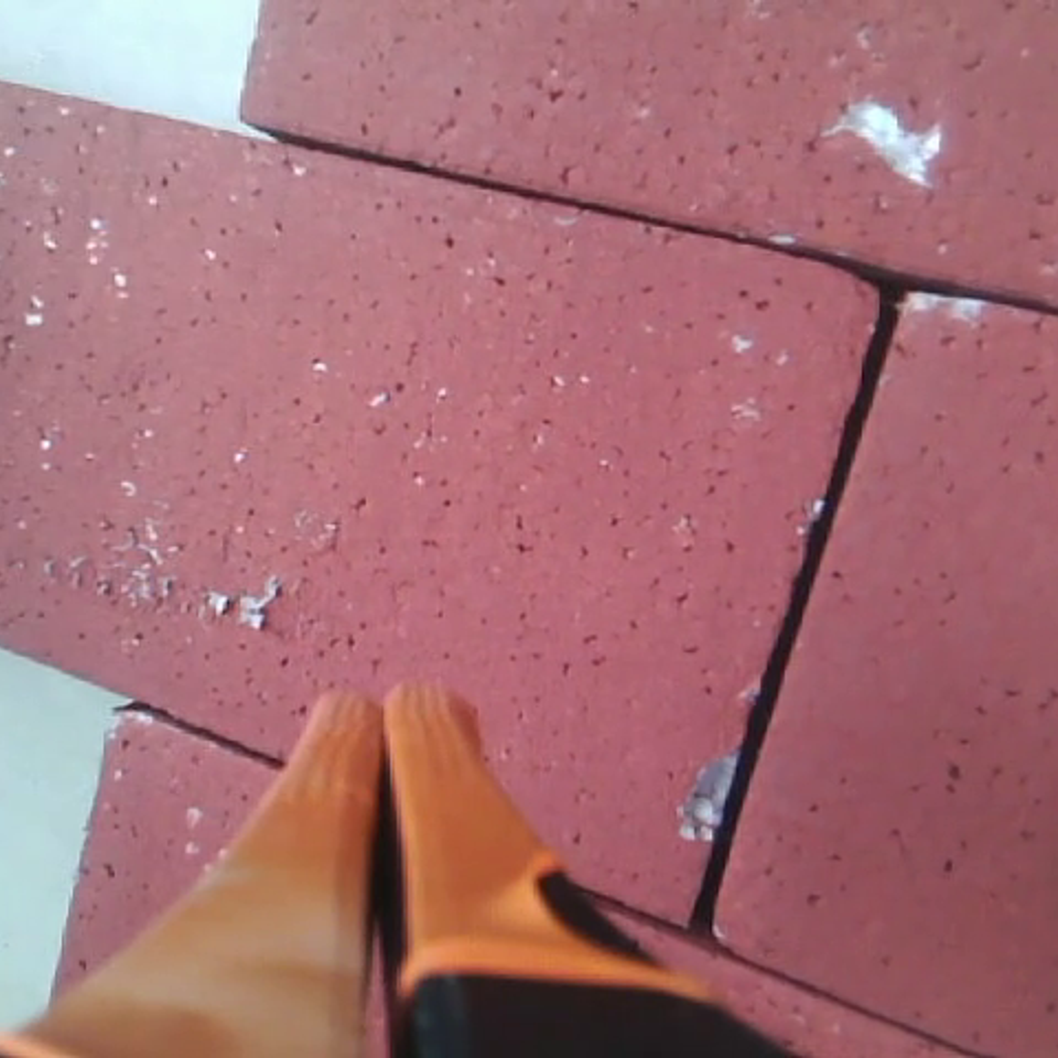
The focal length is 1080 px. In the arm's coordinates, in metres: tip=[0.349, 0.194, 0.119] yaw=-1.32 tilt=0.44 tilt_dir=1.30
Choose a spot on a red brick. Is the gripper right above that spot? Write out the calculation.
Red brick: at (521, 439)
Going straight down, the gripper lands at: (561, 599)
Error right in the picture ≈ -0.009 m
Error up in the picture ≈ 0.028 m
Picture right, in the arm's axes = (cos(yaw), sin(yaw)) = (cos(-1.32), sin(-1.32)) = (0.248, -0.969)
Picture up, in the arm's axes = (-sin(yaw), cos(yaw)) = (0.969, 0.248)
Move = error right * picture right + error up * picture up = -0.009 * (0.248, -0.969) + 0.028 * (0.969, 0.248) = (0.025, 0.016) m
New position = tip + move = (0.349, 0.194) + (0.025, 0.016) = (0.374, 0.210) m
Length of the move = sqrt(0.025^2 + 0.016^2) = 0.030 m
Lined up (within 0.02 m)? 0.030 >= 0.02, so no
